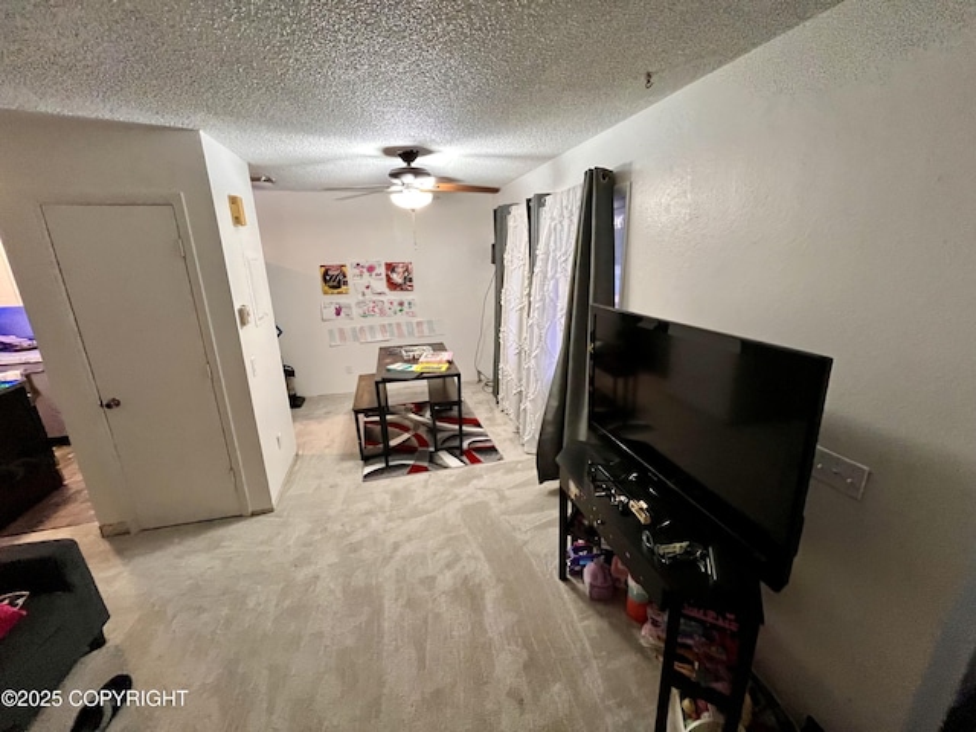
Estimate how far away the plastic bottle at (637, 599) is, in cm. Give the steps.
Edges: (631, 575), (642, 624)
Real size ≈ 22.5 cm
Size in pixels = sqrt((642 - 631)^2 + (624 - 575)^2) = 50 px
Focal length ≈ 400 px
Distance from the camera = focal length * real size / size in pixels = 400 * 22.5 / 50 = 180.0 cm
